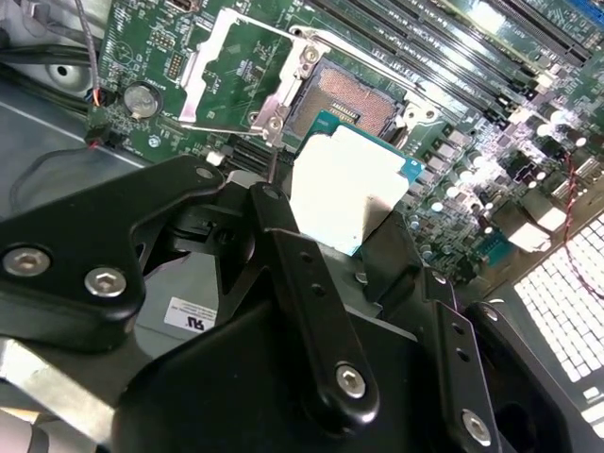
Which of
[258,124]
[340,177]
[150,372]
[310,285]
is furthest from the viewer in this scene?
[258,124]

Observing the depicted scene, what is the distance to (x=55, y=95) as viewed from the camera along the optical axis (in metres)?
0.247

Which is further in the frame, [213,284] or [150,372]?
[213,284]

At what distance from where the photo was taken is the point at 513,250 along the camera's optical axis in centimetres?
27.4

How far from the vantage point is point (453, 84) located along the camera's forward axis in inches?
8.66

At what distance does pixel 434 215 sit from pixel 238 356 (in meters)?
0.239

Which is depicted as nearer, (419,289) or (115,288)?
(115,288)

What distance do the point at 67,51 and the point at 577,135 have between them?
12.59 inches

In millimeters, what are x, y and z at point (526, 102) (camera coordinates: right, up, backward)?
(129, 70, -211)

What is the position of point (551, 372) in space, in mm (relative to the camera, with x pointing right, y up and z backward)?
(146, -86, -215)

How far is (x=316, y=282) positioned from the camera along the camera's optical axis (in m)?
0.081

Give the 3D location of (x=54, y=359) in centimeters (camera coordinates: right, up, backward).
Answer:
(-3.9, -2.1, -5.8)

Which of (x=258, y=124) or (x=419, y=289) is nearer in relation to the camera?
(x=419, y=289)

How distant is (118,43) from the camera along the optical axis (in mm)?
214

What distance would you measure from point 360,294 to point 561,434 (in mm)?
195

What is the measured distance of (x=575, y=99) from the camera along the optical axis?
0.736 feet

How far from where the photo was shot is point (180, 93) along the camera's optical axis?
9.03 inches

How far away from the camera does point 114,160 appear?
0.243m

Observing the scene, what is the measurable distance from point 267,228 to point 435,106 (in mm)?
178

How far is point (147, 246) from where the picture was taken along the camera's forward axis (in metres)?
0.091

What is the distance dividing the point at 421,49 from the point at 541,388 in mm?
183

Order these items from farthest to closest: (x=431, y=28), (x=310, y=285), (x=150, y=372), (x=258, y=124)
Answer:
1. (x=258, y=124)
2. (x=431, y=28)
3. (x=310, y=285)
4. (x=150, y=372)

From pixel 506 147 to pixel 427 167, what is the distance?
0.052m
